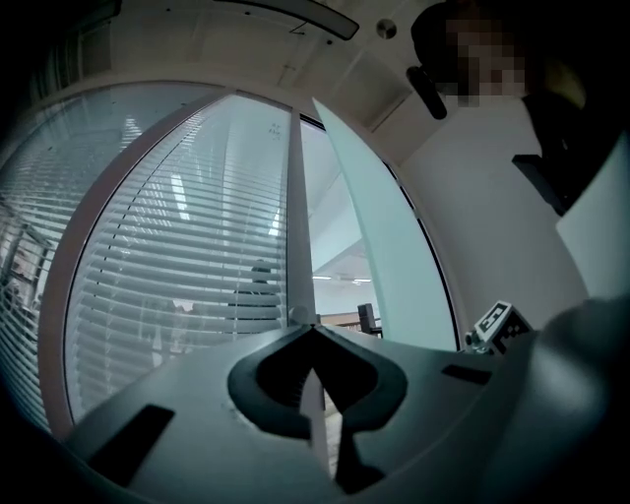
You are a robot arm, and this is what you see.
> Would you say the spot at x=395, y=175 or the spot at x=299, y=183 is farther from the camera?
spot at x=395, y=175
> Estimate the distance from the camera to the spot at x=316, y=126. Use cm. Round it. Number only.
81
> When you look at this photo, can you tell me which of the two, the spot at x=380, y=141 or the spot at x=304, y=231, is positioned farther away from the camera that took it?
spot at x=380, y=141
> What distance separates the spot at x=410, y=131 from the camera? Use cm. Round it. Number only.
136
> Tell me the distance from the viewpoint to the spot at x=377, y=131. Use cm. Round it. Number only.
181
> Between the spot at x=316, y=126 and the spot at x=377, y=131, what's the distance? Use cm. Round it. Number only.
171
> Quick check: how far is the spot at x=395, y=175 from the spot at x=410, y=131? Use cm. Round it. Number only.
110
